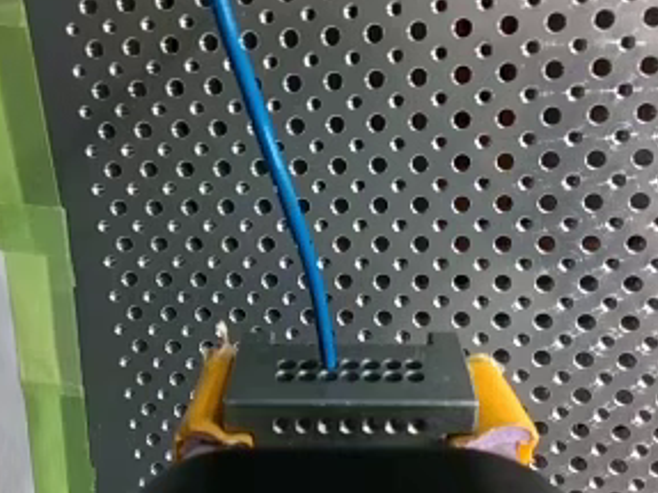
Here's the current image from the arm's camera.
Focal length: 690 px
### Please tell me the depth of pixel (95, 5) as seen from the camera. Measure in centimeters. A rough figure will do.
35

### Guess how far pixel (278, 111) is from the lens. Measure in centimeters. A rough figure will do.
34

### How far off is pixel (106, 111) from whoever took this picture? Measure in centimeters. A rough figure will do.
36

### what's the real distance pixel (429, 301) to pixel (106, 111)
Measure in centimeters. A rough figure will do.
19

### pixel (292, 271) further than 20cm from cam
Yes.

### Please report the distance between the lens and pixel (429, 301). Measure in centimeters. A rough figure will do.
35

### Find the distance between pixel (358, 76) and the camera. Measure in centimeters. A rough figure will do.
33

